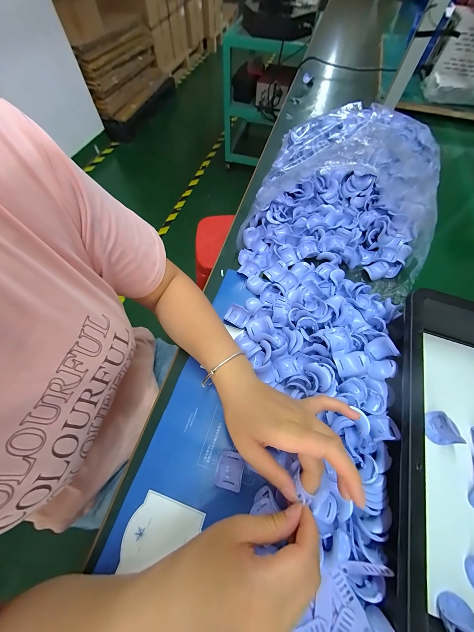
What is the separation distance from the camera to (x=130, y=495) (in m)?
0.260

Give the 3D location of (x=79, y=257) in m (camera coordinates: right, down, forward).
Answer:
(-0.143, -0.053, 0.202)

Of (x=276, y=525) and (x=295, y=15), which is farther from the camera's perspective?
(x=295, y=15)

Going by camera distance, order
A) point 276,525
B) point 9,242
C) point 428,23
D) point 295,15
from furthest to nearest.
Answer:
point 295,15
point 428,23
point 276,525
point 9,242

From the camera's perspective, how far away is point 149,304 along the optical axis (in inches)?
13.24

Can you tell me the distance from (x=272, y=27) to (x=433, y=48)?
2.906 ft

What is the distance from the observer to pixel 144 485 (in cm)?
26.4

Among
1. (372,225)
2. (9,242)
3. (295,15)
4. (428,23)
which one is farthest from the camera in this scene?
(295,15)

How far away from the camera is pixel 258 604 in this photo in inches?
5.44

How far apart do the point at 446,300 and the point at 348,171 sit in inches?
12.36

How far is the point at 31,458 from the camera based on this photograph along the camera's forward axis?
7.03 inches

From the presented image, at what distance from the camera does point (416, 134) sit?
0.420 metres

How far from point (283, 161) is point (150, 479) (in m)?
0.600

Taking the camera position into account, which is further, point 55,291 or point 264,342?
point 264,342

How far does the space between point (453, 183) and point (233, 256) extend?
3.091 ft

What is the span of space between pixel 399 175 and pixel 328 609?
2.009 feet

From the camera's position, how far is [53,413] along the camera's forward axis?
0.193 meters

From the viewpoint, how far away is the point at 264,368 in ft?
0.999

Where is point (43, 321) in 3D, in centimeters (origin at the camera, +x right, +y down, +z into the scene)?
(-15.4, 0.4, 17.7)

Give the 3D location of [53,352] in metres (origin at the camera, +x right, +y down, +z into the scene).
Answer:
(-0.154, 0.030, 0.186)

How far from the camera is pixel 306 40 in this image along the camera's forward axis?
3.730 feet

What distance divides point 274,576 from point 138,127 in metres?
2.746
